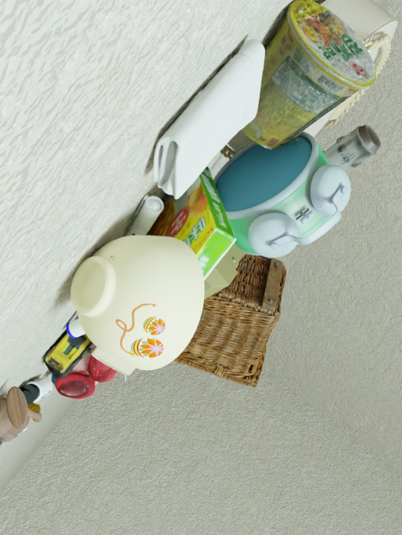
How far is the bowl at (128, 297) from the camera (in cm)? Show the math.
Edge pixels: (126, 236), (126, 375)
Real size across the view ≈ 11.7 cm
Size in the image = 375 - 236 = 139 px
Focal length ≈ 680 px
Distance = focal length * real size / size in the image = 680 * 11.7 / 139 = 57.2 cm
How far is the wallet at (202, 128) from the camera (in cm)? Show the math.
Edge pixels: (264, 63), (153, 181)
Real size across the view ≈ 12.3 cm
Size in the image = sqrt((264 - 153)^2 + (181 - 63)^2) = 162 px
Distance = focal length * real size / size in the image = 680 * 12.3 / 162 = 51.6 cm
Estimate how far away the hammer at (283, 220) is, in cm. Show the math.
Edge pixels: (372, 129), (207, 296)
Real size across the view ≈ 31.1 cm
Size in the image = sqrt((372 - 207)^2 + (296 - 129)^2) = 235 px
Distance = focal length * real size / size in the image = 680 * 31.1 / 235 = 90.0 cm
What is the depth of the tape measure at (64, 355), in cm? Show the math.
Edge pixels: (86, 336), (50, 372)
Real size across the view ≈ 6.0 cm
Size in the image = sqrt((86 - 50)^2 + (372 - 336)^2) = 51 px
Distance = focal length * real size / size in the image = 680 * 6.0 / 51 = 80.0 cm
